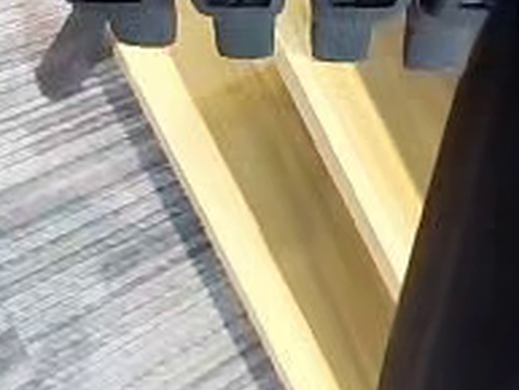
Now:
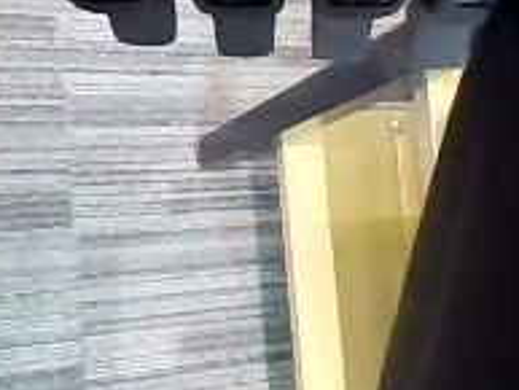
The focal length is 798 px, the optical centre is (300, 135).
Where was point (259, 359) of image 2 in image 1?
[186, 256]
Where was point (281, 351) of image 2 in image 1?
[204, 241]
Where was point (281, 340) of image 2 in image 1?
[200, 232]
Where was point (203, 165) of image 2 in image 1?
[57, 97]
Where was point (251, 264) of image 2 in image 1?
[144, 174]
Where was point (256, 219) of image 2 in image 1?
[131, 129]
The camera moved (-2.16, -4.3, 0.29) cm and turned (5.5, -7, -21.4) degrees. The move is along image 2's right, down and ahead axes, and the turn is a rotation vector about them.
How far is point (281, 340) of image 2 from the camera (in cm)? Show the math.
In image 1: (200, 232)
Lens distortion: small
Corrected for the turn = (200, 232) rotated by (-5.5, 7, 21.4) degrees = (252, 282)
Disparity in y = 282 − 340 = -58 px
Pixels from centre = 282 − 135 = 147 px
Depth = (focal length × move down − pixels from centre × move ahead) ÷ disparity = (798 × (-4.3) − 147 × 0.29) ÷ (-58) = (-3431.4 − 42.63) ÷ (-58) = -3474.03 ÷ (-58) = 59.9 cm
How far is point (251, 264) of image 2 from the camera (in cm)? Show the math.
In image 1: (144, 174)
Lens distortion: small
Corrected for the turn = (144, 174) rotated by (-5.5, 7, 21.4) degrees = (223, 207)
Disparity in y = 207 − 264 = -57 px
Pixels from centre = 207 − 135 = 72 px
Depth = (focal length × move down − pixels from centre × move ahead) ÷ disparity = (798 × (-4.3) − 72 × 0.29) ÷ (-57) = (-3431.4 − 20.88) ÷ (-57) = -3452.28 ÷ (-57) = 60.6 cm
